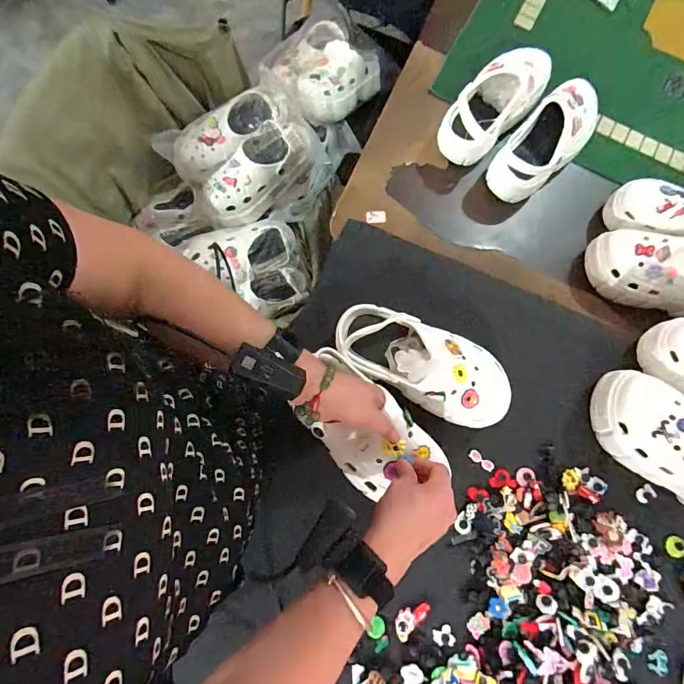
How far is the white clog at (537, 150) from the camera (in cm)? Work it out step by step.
Opposite edges: (594, 87), (496, 197)
Real span ≈ 26.7 cm
Span in the image = √((594 - 496)² + (197 - 87)²) = 147 px
Focal length ≈ 410 px
Depth = focal length · real span / span in the image = 410 · 26.7 / 147 = 74.5 cm
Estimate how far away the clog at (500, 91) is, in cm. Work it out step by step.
Opposite edges: (441, 154), (545, 51)
Real span ≈ 26.8 cm
Span in the image = √((545 - 441)² + (154 - 51)²) = 146 px
Depth = focal length · real span / span in the image = 410 · 26.8 / 146 = 75.3 cm
